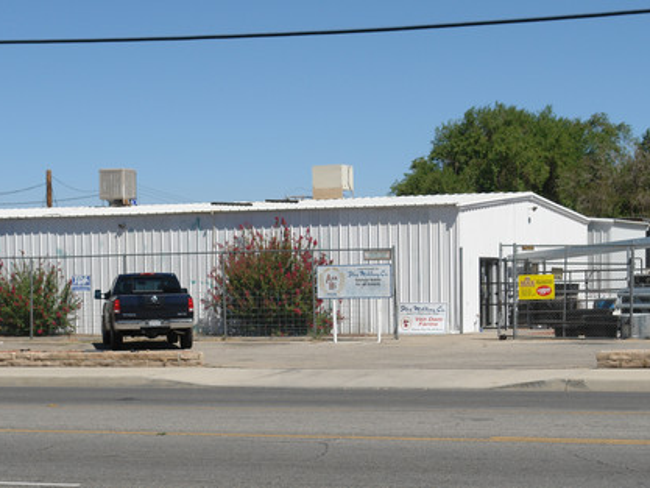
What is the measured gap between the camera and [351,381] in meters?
18.9

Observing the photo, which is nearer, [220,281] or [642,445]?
[642,445]

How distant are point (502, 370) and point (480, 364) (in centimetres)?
163

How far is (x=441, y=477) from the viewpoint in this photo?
9.57 metres

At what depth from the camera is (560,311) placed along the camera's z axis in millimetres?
28398

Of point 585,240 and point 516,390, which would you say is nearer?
point 516,390

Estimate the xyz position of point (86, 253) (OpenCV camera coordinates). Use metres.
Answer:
(-7.48, 0.29, 35.79)

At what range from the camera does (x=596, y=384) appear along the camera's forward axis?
700 inches

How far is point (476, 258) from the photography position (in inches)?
1302

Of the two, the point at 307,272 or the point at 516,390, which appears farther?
the point at 307,272

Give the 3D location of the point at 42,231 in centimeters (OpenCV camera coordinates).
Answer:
(-897, -40, 3618)

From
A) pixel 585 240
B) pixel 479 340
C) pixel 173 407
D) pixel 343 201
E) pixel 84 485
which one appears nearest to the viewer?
pixel 84 485

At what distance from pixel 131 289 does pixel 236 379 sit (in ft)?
28.0

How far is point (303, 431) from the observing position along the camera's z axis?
12.6 m

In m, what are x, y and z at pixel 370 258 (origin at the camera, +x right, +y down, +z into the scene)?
(1.26, 0.39, 32.18)

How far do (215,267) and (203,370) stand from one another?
13.1m

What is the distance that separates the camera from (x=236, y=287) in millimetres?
32161

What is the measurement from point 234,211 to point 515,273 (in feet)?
32.5

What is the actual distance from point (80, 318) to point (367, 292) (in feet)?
34.8

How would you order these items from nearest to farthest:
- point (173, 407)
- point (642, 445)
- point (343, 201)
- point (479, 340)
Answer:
point (642, 445), point (173, 407), point (479, 340), point (343, 201)

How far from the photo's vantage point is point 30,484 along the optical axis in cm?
941

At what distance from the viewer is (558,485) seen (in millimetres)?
9204

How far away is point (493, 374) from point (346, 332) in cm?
1347
